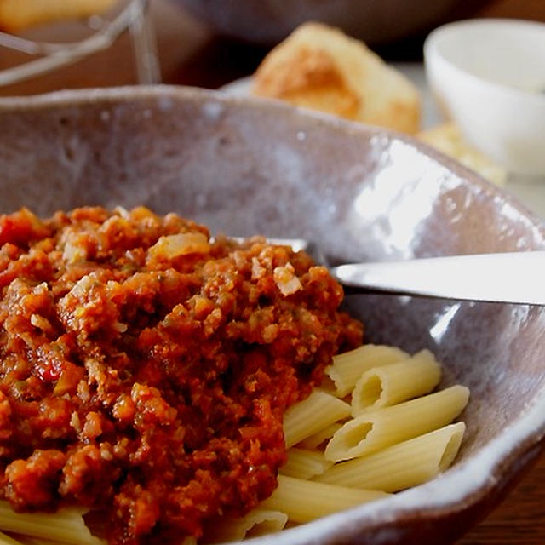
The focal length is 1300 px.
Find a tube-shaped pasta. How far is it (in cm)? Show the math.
Pixel: (398, 465)
Edge pixels: (318, 480), (461, 441)
Span in the image = sqrt((461 - 318)^2 + (480 - 441)^2) = 148 px
Real span: about 4.5 cm
Depth = focal length * real span / span in the image = 1300 * 4.5 / 148 = 39.5 cm
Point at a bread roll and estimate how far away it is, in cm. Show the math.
Pixel: (337, 78)
Edge pixels: (267, 54), (419, 107)
Span in the image = sqrt((419 - 267)^2 + (107 - 54)^2) = 161 px
Real span: about 7.7 cm
Depth = focal length * real span / span in the image = 1300 * 7.7 / 161 = 62.2 cm
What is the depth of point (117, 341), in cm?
38.4
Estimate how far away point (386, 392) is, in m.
0.41
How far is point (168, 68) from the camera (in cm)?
72.2
